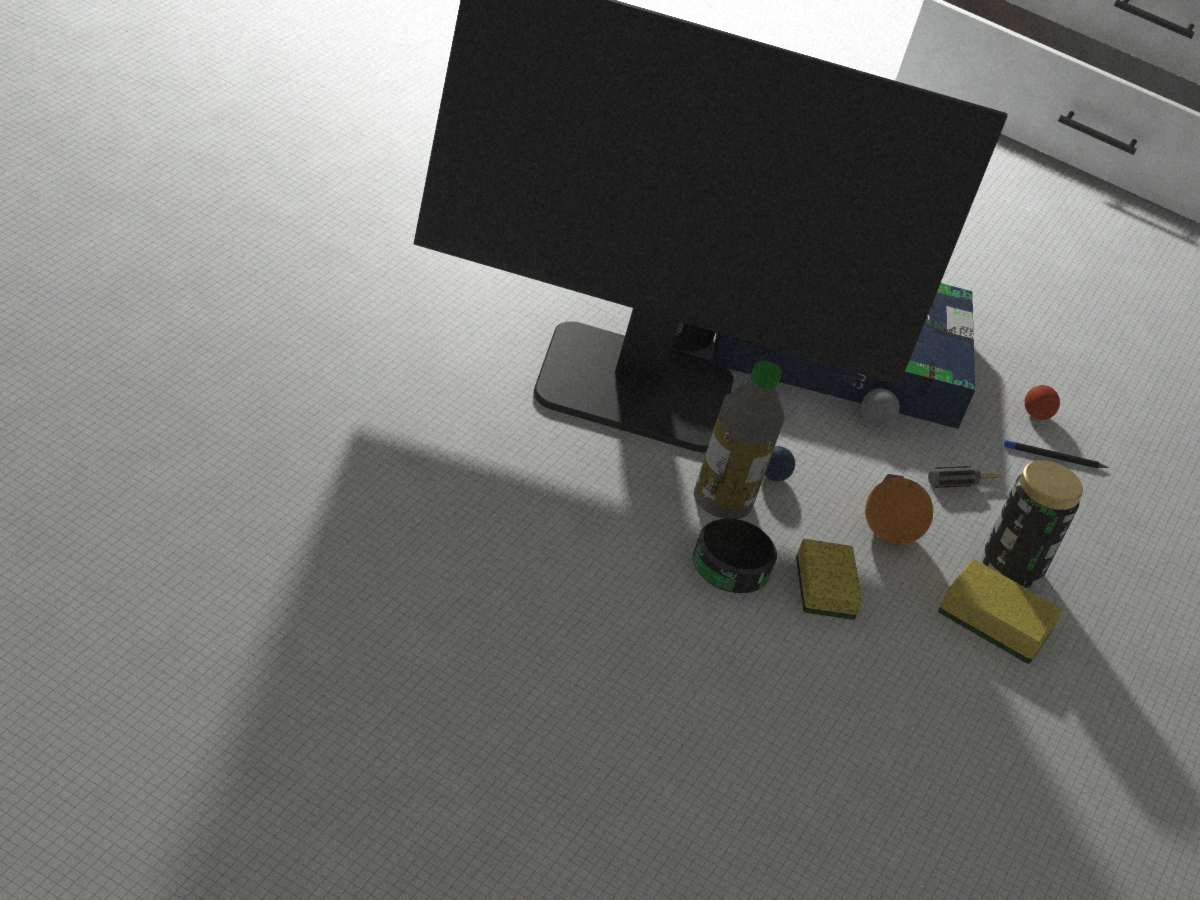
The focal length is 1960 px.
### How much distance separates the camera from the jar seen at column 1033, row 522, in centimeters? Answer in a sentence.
From the viewpoint of this photo, the jar seen at column 1033, row 522 is 210 cm away.

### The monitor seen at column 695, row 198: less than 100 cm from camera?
no

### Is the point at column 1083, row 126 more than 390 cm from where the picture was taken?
no

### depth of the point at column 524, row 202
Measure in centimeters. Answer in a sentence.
From where the picture was taken, the point at column 524, row 202 is about 215 cm away.

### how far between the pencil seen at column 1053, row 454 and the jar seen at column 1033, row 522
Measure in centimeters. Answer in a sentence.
Going straight from the pencil seen at column 1053, row 454 to the jar seen at column 1033, row 522 covers 28 cm.

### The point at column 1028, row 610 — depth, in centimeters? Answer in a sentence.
In camera coordinates, the point at column 1028, row 610 has a depth of 208 cm.

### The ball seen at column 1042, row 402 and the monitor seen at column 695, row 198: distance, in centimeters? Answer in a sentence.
The distance of the ball seen at column 1042, row 402 from the monitor seen at column 695, row 198 is about 56 cm.

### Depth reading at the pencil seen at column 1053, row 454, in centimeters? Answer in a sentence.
Relative to the camera, the pencil seen at column 1053, row 454 sits at a depth of 236 cm.

